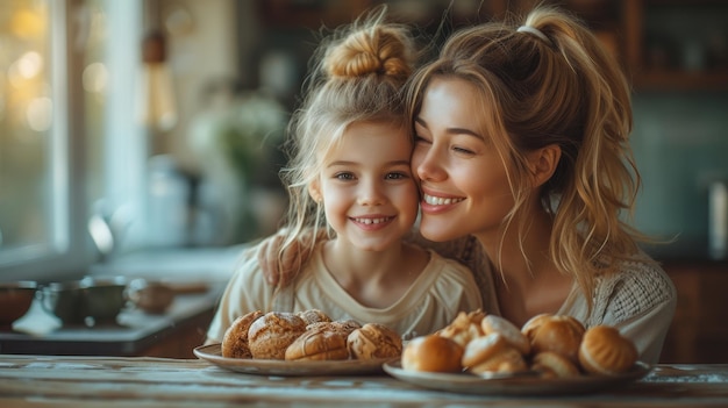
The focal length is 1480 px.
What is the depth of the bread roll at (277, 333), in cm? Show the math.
Endpoints: (247, 331), (304, 331)
Actual size ~ 5.1 cm
Size in the image = 304 - 247 = 57 px
Depth = focal length * actual size / size in the image = 1480 * 5.1 / 57 = 132.4 cm
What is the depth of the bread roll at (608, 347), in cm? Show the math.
Endpoints: (578, 353), (638, 353)
Actual size ~ 5.0 cm
Size in the image = 638 - 578 = 60 px
Depth = focal length * actual size / size in the image = 1480 * 5.0 / 60 = 123.3 cm
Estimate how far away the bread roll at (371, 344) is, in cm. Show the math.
Endpoints: (346, 343), (401, 339)
Actual size ~ 5.0 cm
Size in the image = sqrt((401 - 346)**2 + (343 - 339)**2) = 55 px
Depth = focal length * actual size / size in the image = 1480 * 5.0 / 55 = 134.5 cm
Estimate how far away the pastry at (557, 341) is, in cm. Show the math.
Endpoints: (522, 329), (581, 343)
Actual size ~ 5.1 cm
Size in the image = sqrt((581 - 522)**2 + (343 - 329)**2) = 61 px
Depth = focal length * actual size / size in the image = 1480 * 5.1 / 61 = 123.7 cm
